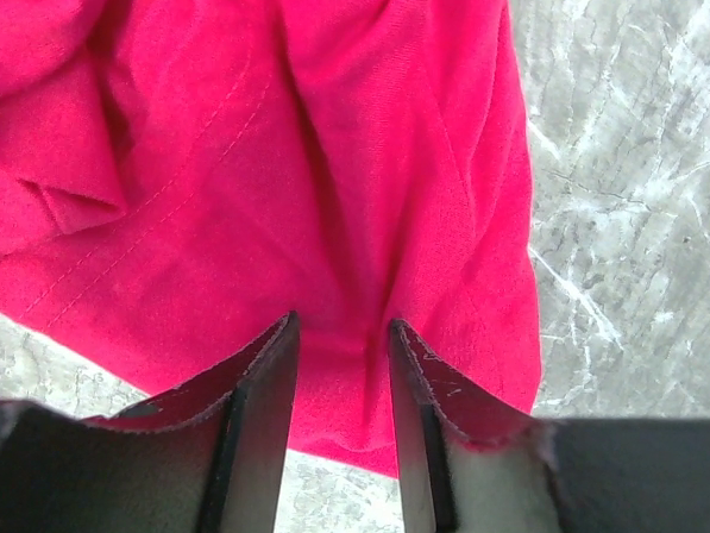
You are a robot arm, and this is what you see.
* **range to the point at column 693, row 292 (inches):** 7.4
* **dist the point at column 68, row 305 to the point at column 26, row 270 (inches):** 0.5
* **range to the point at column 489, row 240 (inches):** 6.1
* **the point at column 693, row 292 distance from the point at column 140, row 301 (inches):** 8.3
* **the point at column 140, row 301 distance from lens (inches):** 5.4
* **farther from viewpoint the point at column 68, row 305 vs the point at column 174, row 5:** point at column 68, row 305
